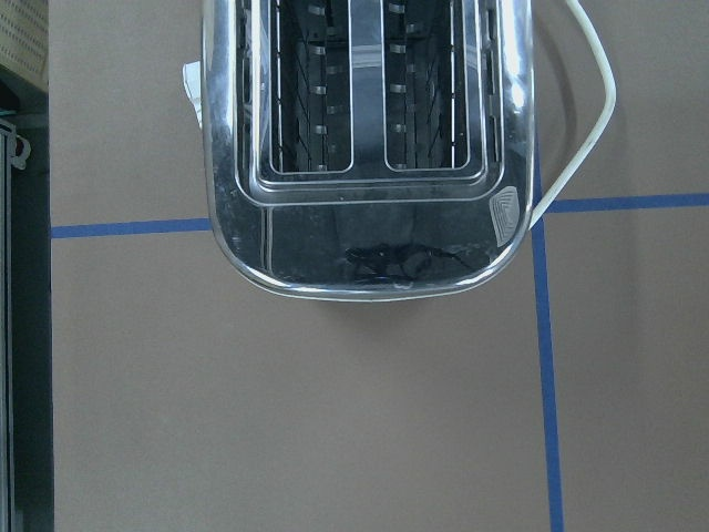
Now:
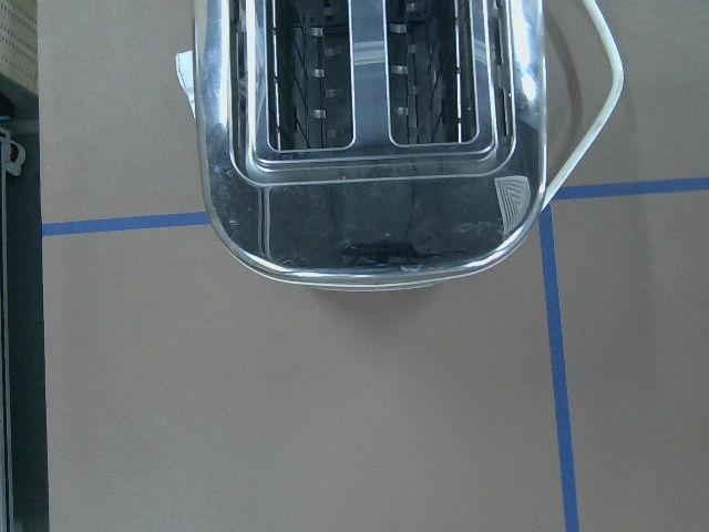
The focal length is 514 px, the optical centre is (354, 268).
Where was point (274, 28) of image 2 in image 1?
[278, 51]
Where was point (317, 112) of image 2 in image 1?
[318, 128]
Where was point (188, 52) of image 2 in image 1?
[196, 63]
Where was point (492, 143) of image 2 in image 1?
[482, 169]
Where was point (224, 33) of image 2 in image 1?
[231, 59]
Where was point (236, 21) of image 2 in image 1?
[242, 47]
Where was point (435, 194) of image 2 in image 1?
[428, 216]
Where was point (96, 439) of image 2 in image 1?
[101, 436]
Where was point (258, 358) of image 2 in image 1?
[258, 361]
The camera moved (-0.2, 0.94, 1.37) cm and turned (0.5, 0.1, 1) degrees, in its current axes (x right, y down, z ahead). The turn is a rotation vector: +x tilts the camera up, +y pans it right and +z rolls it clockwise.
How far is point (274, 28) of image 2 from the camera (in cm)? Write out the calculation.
In image 1: (278, 51)
Lens distortion: small
With the camera's turn undone = (278, 51) rotated by (-0.5, -0.1, -1) degrees = (274, 58)
Disparity in y = 58 − 28 = 30 px
Pixels from centre = 58 − 268 = -210 px
Depth = (focal length × move down − pixels from centre × move ahead) / disparity = (514 × 0.94 − (-210) × 1.37) / 30 = (483.16 − (-287.7)) / 30 = 770.86 / 30 = 25.7 cm
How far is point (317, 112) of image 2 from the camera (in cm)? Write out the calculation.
In image 1: (318, 128)
Lens distortion: small
With the camera's turn undone = (318, 128) rotated by (-0.5, -0.1, -1) degrees = (315, 133)
Disparity in y = 133 − 112 = 21 px
Pixels from centre = 133 − 268 = -135 px
Depth = (focal length × move down − pixels from centre × move ahead) / disparity = (514 × 0.94 − (-135) × 1.37) / 21 = (483.16 − (-184.95)) / 21 = 668.11 / 21 = 31.8 cm
